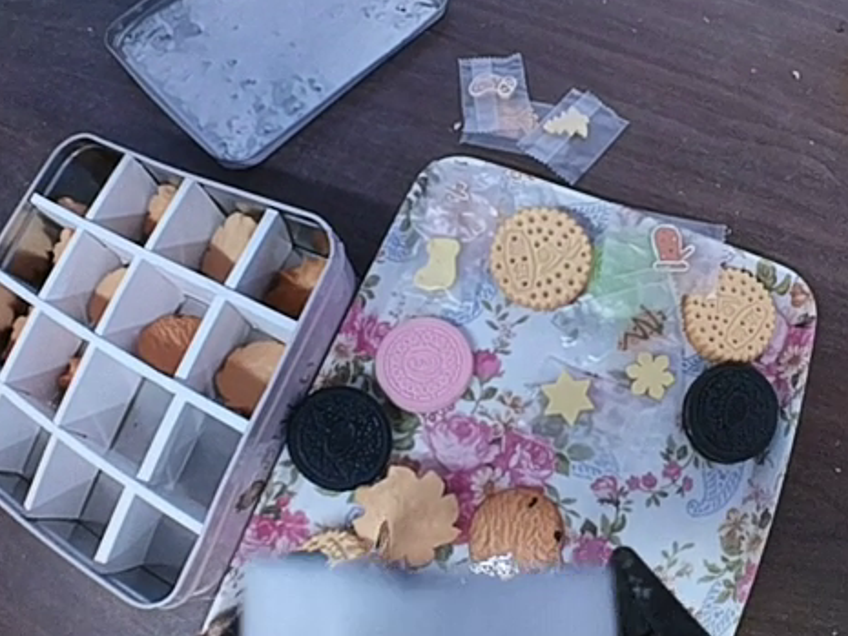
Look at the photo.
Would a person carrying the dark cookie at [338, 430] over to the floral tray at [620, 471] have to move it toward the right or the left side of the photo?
right
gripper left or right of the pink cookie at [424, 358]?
right
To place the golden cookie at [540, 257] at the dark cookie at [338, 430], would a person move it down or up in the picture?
down
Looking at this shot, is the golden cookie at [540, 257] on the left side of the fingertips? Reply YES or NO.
NO
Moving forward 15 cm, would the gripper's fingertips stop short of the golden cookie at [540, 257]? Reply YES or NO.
YES
